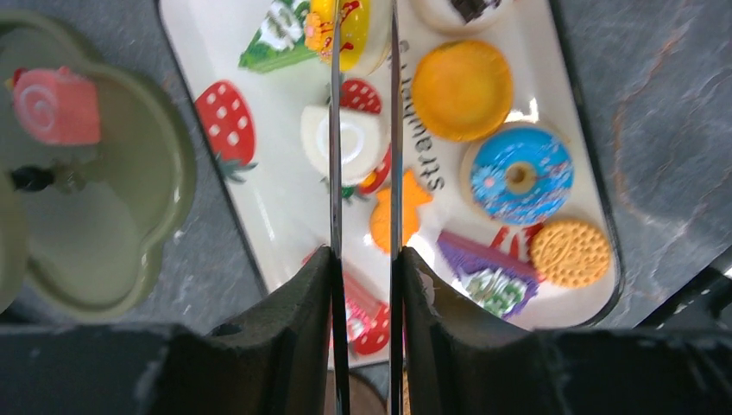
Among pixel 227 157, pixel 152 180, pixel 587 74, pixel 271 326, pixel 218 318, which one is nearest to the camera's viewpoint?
pixel 271 326

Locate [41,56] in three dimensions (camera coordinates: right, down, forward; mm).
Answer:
(-290, -134, 326)

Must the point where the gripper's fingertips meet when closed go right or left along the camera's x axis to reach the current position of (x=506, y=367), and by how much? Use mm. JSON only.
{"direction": "right", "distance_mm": 16}

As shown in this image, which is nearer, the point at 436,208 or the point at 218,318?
the point at 436,208

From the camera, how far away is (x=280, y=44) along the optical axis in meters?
0.24

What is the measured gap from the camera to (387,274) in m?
0.30

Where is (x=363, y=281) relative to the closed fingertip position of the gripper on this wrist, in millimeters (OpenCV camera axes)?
(-4, 40, 153)

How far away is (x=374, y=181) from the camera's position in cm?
27.7

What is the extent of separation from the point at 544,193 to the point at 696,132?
10.6cm

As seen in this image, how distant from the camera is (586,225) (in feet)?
0.78

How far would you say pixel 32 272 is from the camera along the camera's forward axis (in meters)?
0.37

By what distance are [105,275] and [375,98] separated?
0.31m

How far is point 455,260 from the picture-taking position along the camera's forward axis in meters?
0.25

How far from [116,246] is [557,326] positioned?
38.7 centimetres

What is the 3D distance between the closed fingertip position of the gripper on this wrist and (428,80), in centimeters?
13.6

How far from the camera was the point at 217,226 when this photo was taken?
1.072 feet

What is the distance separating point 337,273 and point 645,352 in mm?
108

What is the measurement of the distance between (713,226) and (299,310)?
0.29m

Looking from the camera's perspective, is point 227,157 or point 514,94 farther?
point 227,157

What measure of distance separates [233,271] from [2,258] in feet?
0.51

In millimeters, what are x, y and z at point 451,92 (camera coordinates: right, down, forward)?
(50, -73, 235)

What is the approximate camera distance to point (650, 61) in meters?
0.23

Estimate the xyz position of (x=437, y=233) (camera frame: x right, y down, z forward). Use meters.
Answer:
(0.049, 0.018, 0.281)

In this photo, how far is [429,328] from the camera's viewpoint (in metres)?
0.07

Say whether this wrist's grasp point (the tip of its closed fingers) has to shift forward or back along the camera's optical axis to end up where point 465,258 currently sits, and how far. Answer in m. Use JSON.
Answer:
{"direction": "forward", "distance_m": 0.099}

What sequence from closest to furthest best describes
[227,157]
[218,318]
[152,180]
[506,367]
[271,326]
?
[506,367] → [271,326] → [227,157] → [152,180] → [218,318]

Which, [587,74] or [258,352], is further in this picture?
[587,74]
